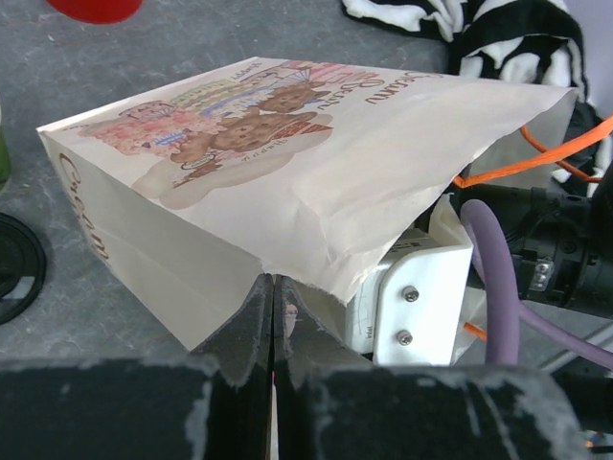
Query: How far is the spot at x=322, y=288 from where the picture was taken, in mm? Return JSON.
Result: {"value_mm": 128}
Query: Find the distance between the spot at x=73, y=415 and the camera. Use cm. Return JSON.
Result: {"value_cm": 3.0}
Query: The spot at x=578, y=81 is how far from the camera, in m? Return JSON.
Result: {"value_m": 0.622}
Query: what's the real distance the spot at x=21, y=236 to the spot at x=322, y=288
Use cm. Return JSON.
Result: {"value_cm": 30.3}
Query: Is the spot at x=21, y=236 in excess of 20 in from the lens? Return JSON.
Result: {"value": false}
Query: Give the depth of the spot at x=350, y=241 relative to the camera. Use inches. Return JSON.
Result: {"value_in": 5.3}
